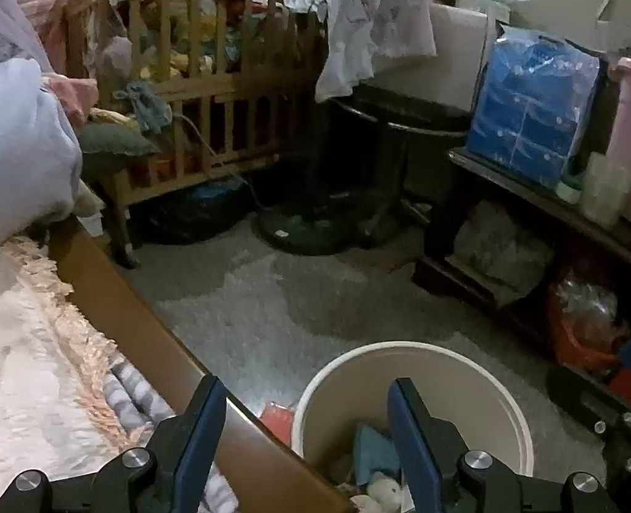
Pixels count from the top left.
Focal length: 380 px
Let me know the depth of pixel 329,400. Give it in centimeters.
41.6

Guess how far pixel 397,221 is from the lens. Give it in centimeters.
141.2

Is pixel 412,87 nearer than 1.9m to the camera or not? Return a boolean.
True

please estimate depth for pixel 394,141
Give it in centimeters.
127.2

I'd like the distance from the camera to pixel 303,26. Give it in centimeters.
112.7

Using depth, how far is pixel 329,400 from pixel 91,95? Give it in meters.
0.521

